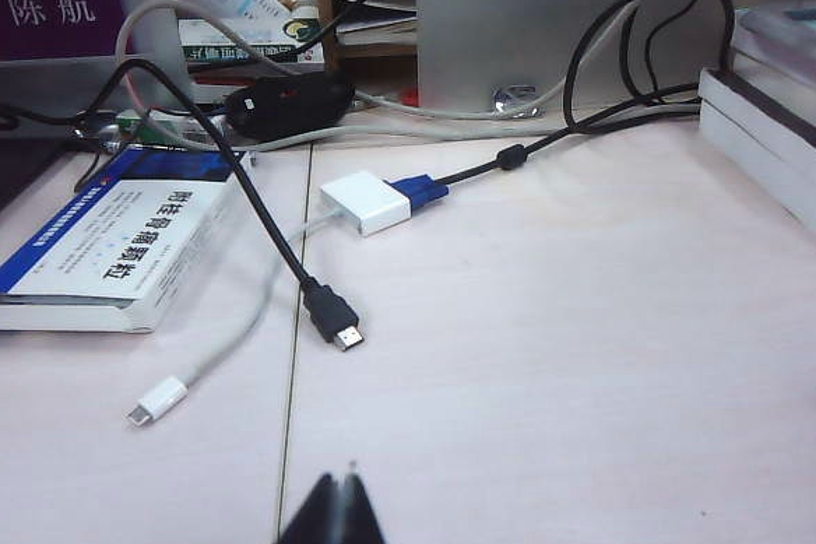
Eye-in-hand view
Is the blue-and-white box at <102, 242> within a radius of 60 cm around the gripper fingertips? Yes.
gripper axis vs the white adapter at <365, 203>: inside 4.6 cm? No.
How far must the end effector move forward until its tips are level with the white adapter at <365, 203>? Roughly is fine. Around 32 cm forward.
